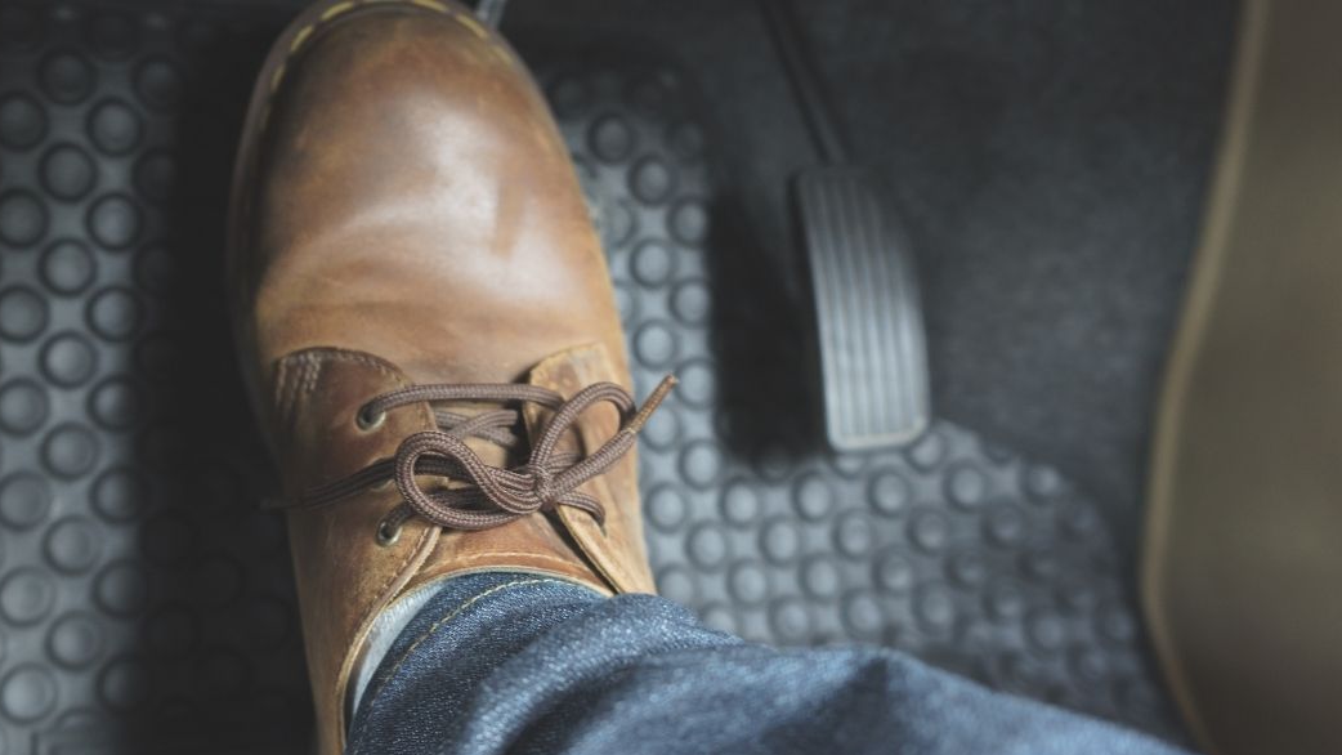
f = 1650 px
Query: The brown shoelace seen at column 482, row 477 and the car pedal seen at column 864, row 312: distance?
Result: Estimated: 20.5cm.
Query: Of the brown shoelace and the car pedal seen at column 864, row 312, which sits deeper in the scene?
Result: My answer is the car pedal.
